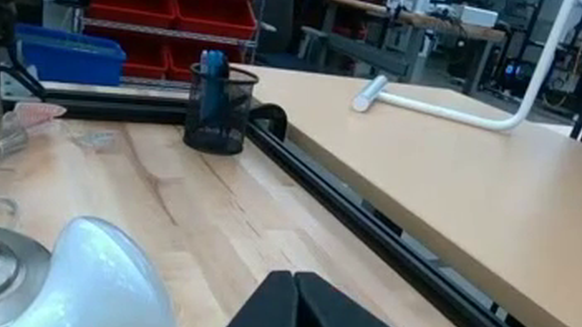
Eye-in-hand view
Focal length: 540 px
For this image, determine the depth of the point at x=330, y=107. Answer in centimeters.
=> About 101.6 cm from the camera.
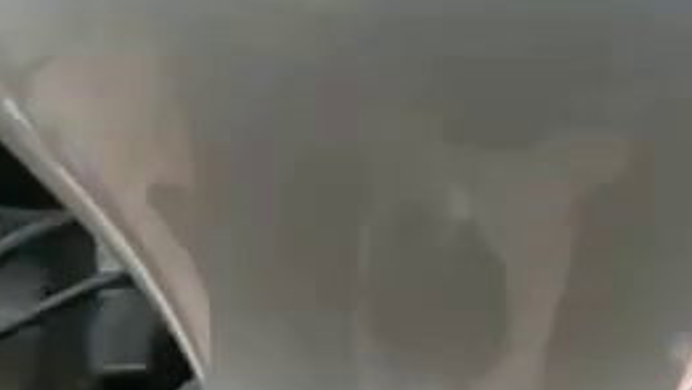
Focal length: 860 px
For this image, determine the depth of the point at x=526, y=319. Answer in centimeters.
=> About 6.2 cm from the camera.
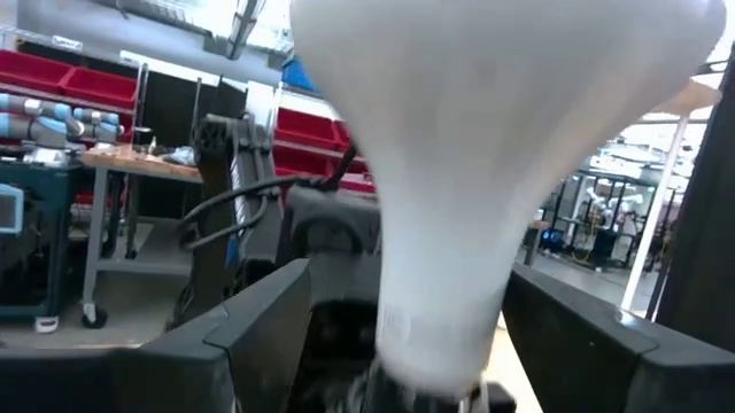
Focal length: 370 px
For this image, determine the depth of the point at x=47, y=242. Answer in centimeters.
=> About 188.9 cm from the camera.
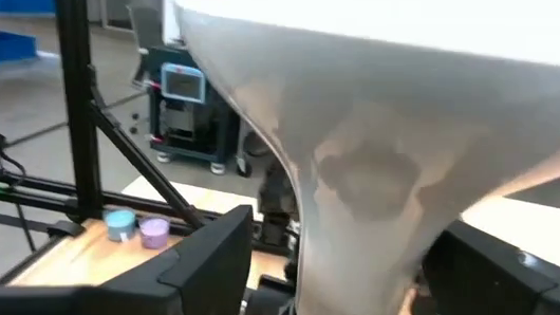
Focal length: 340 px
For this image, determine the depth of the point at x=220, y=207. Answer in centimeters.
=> About 76.7 cm from the camera.
